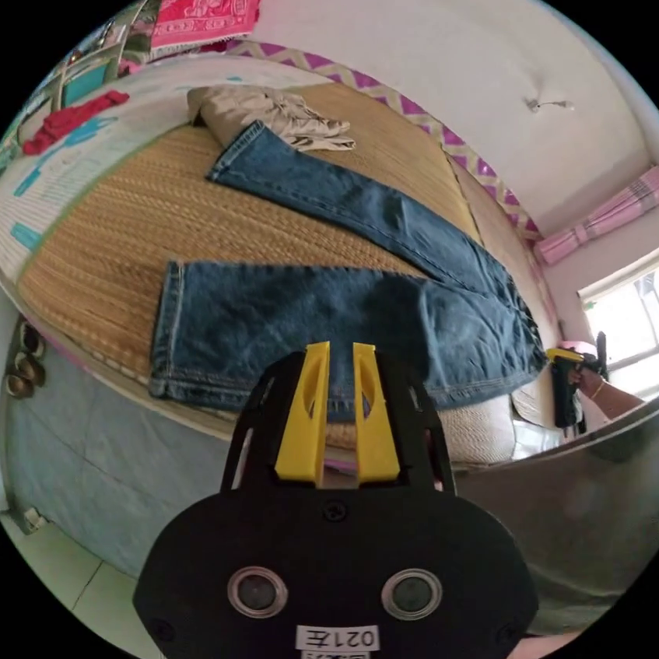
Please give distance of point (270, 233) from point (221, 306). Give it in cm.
16.9 centimeters

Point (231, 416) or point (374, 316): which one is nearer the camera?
point (231, 416)

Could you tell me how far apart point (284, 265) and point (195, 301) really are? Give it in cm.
14.9 centimeters

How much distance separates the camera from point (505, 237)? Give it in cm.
131.0 centimeters

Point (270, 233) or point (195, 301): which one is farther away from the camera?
point (270, 233)

